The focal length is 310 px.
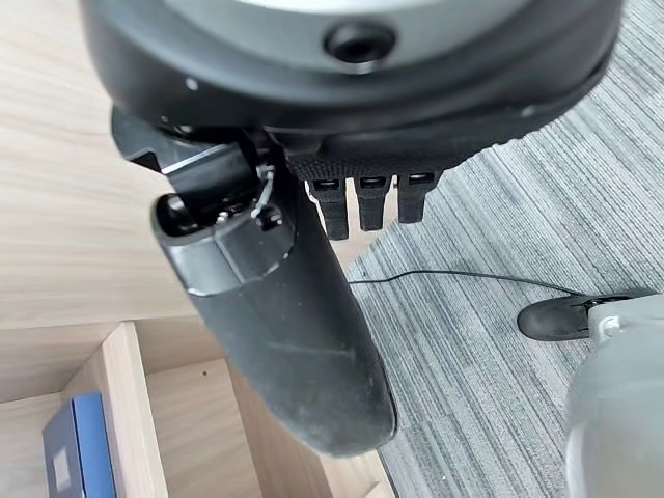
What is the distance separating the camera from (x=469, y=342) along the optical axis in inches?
23.77

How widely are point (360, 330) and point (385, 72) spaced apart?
0.066 metres

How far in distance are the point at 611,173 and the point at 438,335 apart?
1.317 ft

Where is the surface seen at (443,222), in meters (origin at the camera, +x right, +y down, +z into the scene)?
(0.235, -0.077, 0.653)

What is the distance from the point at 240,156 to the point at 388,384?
8.8 centimetres

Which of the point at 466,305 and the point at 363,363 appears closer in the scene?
the point at 363,363

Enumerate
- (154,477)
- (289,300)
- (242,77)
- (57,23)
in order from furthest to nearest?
1. (154,477)
2. (57,23)
3. (289,300)
4. (242,77)

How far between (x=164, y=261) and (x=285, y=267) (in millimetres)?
371

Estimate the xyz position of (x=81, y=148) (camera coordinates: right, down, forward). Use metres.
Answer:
(-0.198, -0.088, 0.247)

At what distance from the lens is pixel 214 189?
6.6 cm

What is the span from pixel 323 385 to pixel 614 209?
2.061 ft

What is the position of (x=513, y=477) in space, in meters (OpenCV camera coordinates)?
(0.319, 0.384, 0.546)

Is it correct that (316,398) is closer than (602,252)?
Yes

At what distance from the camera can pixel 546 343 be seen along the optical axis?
21.04 inches

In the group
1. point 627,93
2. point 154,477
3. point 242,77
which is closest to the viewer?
point 242,77

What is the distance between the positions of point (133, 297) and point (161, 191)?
0.178 meters

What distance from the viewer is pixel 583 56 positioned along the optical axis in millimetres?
47

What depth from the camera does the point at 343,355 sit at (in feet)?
0.276

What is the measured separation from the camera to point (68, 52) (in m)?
0.201

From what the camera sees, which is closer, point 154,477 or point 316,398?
point 316,398

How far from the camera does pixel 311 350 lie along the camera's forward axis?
78 mm

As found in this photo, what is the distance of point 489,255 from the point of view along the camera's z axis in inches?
23.49

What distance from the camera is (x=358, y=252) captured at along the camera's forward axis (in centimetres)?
68.0
